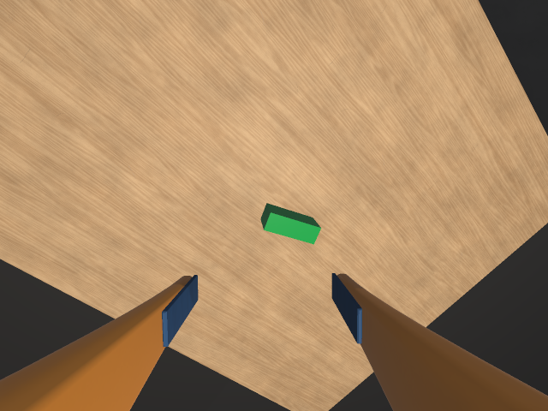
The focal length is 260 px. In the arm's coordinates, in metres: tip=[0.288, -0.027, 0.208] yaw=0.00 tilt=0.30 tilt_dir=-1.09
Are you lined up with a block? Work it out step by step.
Block: pixel (289, 223)
Where the gripper would land: (242, 175)
Error right in the image ~ 0.066 m
Error up in the image ~ -0.067 m
Image right, in the arm's axes = (cos(yaw), sin(yaw)) = (cos(0.00), sin(0.00)) = (1.000, 0.000)
Image up, in the arm's axes = (-sin(yaw), cos(yaw)) = (0.000, 1.000)
Move = error right * image right + error up * image up = 0.066 * (1.000, 0.000) + (-0.067) * (0.000, 1.000) = (0.066, -0.067) m
Target = tip + move = (0.288, -0.027) + (0.066, -0.067) = (0.354, -0.094) m
Length of the move = sqrt(0.066**2 + (-0.067)**2) = 0.094 m
Lined up (within 0.02 m)? 0.094 >= 0.02, so no
